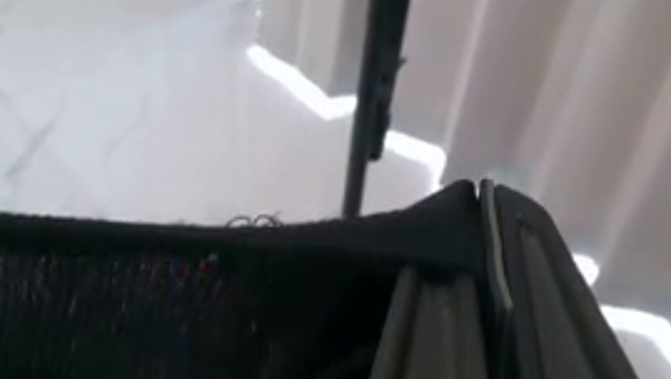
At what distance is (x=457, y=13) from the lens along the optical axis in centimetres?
150.6

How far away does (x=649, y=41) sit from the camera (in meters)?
1.20

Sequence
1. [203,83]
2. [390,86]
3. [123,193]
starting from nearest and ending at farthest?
[390,86]
[123,193]
[203,83]

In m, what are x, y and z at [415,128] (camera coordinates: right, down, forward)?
(0.173, -0.129, 1.694)

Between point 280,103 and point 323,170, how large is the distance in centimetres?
22.6

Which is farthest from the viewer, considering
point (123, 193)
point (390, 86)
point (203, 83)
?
point (203, 83)

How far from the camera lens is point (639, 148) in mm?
1281

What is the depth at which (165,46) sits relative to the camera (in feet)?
6.22

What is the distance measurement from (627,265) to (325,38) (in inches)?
32.17

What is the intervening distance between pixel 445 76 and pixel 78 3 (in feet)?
3.07

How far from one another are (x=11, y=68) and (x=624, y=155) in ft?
4.15

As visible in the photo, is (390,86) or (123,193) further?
(123,193)

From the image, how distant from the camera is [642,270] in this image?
133.6cm

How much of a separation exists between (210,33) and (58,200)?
2.048 ft

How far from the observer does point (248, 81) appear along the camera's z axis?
72.15 inches

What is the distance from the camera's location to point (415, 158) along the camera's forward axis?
1683 mm

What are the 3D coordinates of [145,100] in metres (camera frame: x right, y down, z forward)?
(-0.392, -0.186, 1.751)

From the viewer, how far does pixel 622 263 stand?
53.14 inches

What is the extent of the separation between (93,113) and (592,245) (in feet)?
3.36

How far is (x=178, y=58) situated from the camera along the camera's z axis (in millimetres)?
1863

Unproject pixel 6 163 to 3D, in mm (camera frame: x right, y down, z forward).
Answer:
(-608, -48, 1567)

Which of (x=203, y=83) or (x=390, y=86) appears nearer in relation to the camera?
(x=390, y=86)
